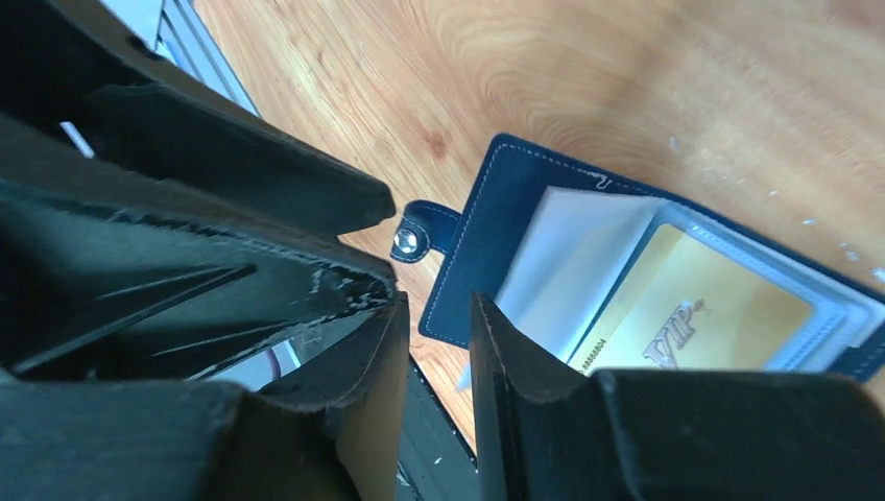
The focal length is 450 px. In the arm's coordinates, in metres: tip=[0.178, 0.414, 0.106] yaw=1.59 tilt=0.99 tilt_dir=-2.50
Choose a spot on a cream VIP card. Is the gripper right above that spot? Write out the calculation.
Cream VIP card: pixel (726, 317)
Going straight down, the gripper lands at: (420, 302)
Error right in the picture ≈ 0.074 m
Error up in the picture ≈ -0.012 m
Picture right, in the arm's axes = (cos(yaw), sin(yaw)) = (cos(1.59), sin(1.59)) = (-0.019, 1.000)
Picture up, in the arm's axes = (-sin(yaw), cos(yaw)) = (-1.000, -0.019)
Move = error right × picture right + error up × picture up = 0.074 × (-0.019, 1.000) + (-0.012) × (-1.000, -0.019) = (0.011, 0.074) m
Goal = tip + move = (0.178, 0.414) + (0.011, 0.074) = (0.189, 0.488) m
Distance to move = √(0.011² + 0.074²) = 0.075 m
Lined up (within 0.02 m)? 0.075 ≥ 0.02, so no
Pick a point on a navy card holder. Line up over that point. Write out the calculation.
Navy card holder: pixel (483, 237)
Going straight down, the gripper lands at: (420, 302)
Error right in the picture ≈ -0.006 m (as if seen from straight overhead; perspective puts the point's pixel right of the landing spot)
Error up in the picture ≈ 0.018 m
Picture right, in the arm's axes = (cos(yaw), sin(yaw)) = (cos(1.59), sin(1.59)) = (-0.019, 1.000)
Picture up, in the arm's axes = (-sin(yaw), cos(yaw)) = (-1.000, -0.019)
Move = error right × picture right + error up × picture up = -0.006 × (-0.019, 1.000) + 0.018 × (-1.000, -0.019) = (-0.018, -0.006) m
Goal = tip + move = (0.178, 0.414) + (-0.018, -0.006) = (0.160, 0.408) m
Distance to move = √((-0.018)² + (-0.006)²) = 0.019 m
Lined up before moving (within 0.02 m)? 0.019 < 0.02, so yes
